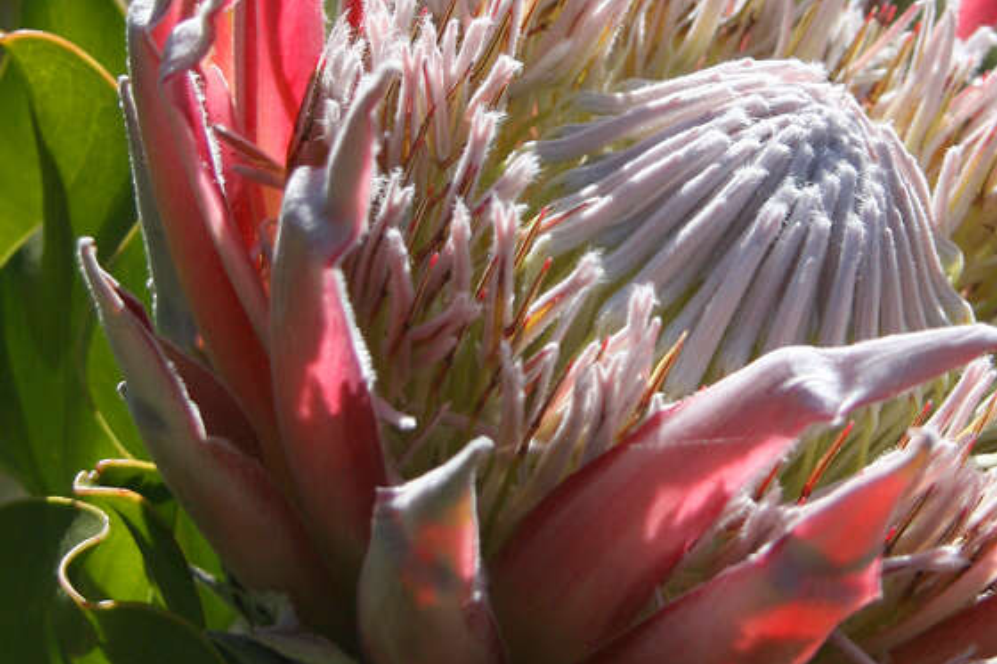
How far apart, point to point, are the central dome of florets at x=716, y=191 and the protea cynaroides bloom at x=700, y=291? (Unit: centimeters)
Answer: The 3D distance between the central dome of florets at x=716, y=191 and the protea cynaroides bloom at x=700, y=291 comes to 1.5 centimeters.
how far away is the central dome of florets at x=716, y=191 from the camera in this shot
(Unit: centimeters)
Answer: Judging by eye, the central dome of florets at x=716, y=191 is 41.2 centimeters from the camera.
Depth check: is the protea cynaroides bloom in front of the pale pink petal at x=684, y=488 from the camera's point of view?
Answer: No.
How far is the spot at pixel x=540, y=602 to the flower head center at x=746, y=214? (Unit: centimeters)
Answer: In the real scene, the spot at pixel x=540, y=602 and the flower head center at x=746, y=214 are separated by 7.4 centimeters, point to point.
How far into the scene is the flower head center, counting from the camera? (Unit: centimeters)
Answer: Measured from the camera, the flower head center is 41.1 centimeters away.
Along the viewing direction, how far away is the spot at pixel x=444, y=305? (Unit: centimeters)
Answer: The depth of the spot at pixel x=444, y=305 is 38.5 centimeters.
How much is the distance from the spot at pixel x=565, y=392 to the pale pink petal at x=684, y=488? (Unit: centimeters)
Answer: Taking depth into account, the spot at pixel x=565, y=392 and the pale pink petal at x=684, y=488 are 3.6 centimeters apart.
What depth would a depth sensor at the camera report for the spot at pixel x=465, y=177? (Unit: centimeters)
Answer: The spot at pixel x=465, y=177 lies at roughly 39.8 centimeters from the camera.
